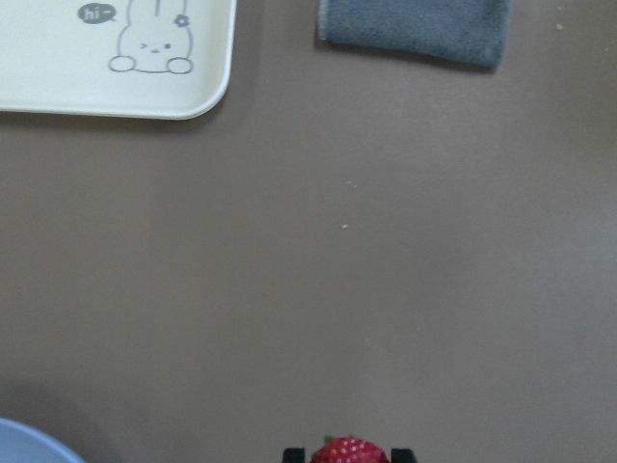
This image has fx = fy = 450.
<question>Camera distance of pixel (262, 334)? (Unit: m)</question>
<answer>Around 0.285 metres.</answer>
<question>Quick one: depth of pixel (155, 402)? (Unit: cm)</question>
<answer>It's 28.5 centimetres away.</answer>
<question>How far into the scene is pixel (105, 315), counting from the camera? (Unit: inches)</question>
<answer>Approximately 11.6 inches.</answer>
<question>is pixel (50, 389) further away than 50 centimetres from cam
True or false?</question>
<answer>false</answer>
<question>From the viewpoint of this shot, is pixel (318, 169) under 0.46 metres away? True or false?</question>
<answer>true</answer>
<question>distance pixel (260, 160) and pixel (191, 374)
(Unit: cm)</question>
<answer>Just about 14.6 centimetres.</answer>
